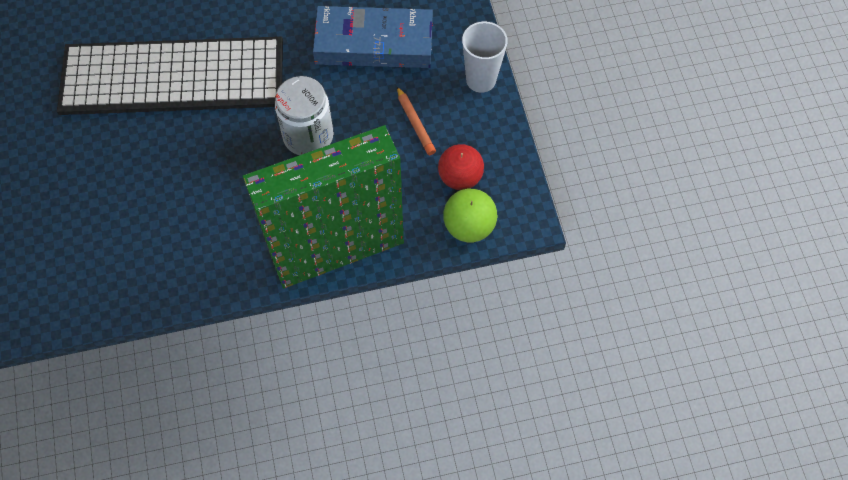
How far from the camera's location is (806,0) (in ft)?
7.983

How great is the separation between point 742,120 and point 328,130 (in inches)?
46.10

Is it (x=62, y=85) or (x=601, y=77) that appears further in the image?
(x=601, y=77)

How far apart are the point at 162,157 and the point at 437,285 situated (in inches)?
29.46

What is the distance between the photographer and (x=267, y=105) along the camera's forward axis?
5.232ft

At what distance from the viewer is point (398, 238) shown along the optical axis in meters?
1.479

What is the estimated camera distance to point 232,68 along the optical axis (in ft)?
5.289

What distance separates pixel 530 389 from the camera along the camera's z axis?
203.0cm

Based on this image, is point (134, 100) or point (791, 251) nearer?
point (134, 100)

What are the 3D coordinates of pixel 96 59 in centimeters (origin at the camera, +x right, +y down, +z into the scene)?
(-53.5, -29.5, 161.9)

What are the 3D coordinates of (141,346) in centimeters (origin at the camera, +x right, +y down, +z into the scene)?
(-58.9, 22.2, 206.6)

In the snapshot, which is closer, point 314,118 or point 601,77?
point 314,118

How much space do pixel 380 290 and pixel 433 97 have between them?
0.621 metres

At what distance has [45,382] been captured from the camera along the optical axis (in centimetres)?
203.4

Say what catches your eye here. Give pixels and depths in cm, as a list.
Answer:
- box (373, 37): 161.3 cm
- jar (303, 115): 146.1 cm

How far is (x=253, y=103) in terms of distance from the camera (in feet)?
5.215

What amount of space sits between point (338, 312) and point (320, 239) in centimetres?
74.0

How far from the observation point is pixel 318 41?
1610 millimetres
